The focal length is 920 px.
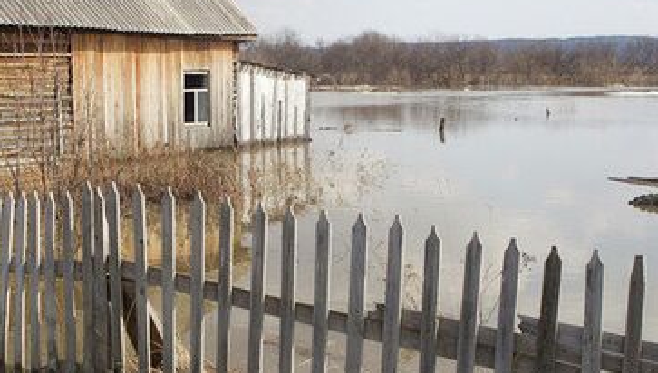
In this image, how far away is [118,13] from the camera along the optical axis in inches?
776

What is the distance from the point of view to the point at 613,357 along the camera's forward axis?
4338mm

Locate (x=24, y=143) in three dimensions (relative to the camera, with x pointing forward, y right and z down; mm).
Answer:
(17554, -5972, -840)

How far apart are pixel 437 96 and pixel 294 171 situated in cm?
4811

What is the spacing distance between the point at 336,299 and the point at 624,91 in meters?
68.9

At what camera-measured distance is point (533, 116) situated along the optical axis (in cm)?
4185

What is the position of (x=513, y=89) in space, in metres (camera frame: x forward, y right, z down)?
(79.95, 15.55, -8.22)

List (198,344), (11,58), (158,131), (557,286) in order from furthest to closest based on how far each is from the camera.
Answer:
(158,131), (11,58), (198,344), (557,286)

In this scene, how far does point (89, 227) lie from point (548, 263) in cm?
302

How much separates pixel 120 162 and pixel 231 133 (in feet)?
24.6

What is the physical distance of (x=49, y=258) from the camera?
6.05 meters

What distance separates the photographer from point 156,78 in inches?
832

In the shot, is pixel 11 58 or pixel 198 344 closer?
pixel 198 344

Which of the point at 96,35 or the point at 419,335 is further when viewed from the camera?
the point at 96,35

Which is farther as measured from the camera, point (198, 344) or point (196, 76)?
point (196, 76)

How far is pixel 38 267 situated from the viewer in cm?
615

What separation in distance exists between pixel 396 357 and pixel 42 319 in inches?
134

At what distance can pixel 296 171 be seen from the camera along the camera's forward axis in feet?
63.9

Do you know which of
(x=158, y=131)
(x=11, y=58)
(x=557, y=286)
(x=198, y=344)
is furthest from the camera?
(x=158, y=131)

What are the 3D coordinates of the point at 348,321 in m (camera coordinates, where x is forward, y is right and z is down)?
(5.00, 0.10, 0.73)

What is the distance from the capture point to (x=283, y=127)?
90.2 ft

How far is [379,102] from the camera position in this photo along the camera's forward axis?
58011mm

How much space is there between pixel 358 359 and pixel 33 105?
14192 millimetres
